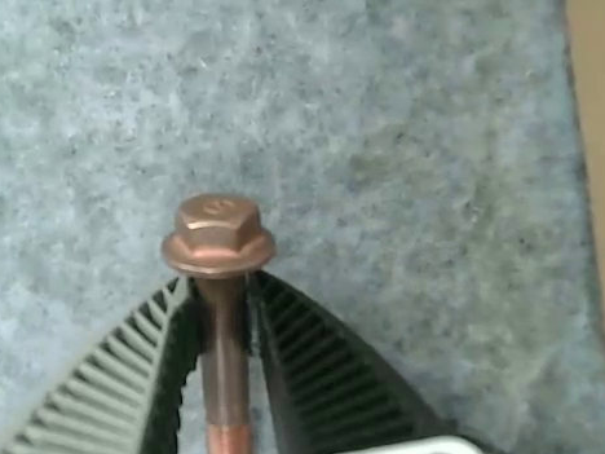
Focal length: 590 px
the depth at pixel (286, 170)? About 14.0 centimetres.
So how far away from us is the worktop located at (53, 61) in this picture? Approximately 13.1 centimetres.
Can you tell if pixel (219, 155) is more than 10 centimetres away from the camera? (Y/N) Y
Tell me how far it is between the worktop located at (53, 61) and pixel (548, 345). Just about 13.7 centimetres.
